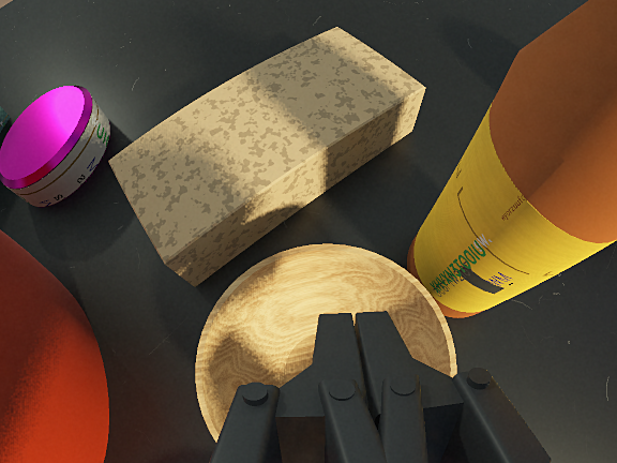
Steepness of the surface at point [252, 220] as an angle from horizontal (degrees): 90
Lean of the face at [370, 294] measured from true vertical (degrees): 37
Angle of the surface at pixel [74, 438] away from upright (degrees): 7
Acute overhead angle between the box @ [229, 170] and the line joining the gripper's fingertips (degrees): 37
